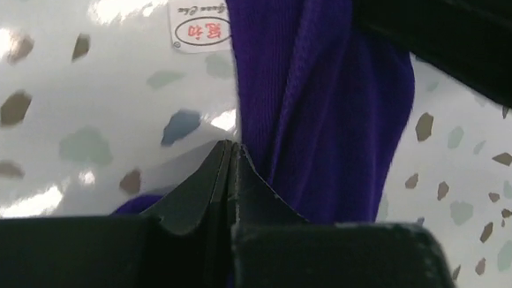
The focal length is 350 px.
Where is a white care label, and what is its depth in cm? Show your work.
Location: (200, 28)
Endpoints: (171, 26), (229, 21)
Span in the image = sqrt((229 - 171)^2 + (26 - 21)^2) = 58 px
True span ≈ 2.4 cm
Depth = focal length * true span / span in the image = 350 * 2.4 / 58 = 14.5 cm
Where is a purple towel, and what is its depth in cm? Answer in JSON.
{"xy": [326, 88], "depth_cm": 15.4}
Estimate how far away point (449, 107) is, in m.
0.192
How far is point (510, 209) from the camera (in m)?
0.219
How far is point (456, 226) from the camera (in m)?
0.205
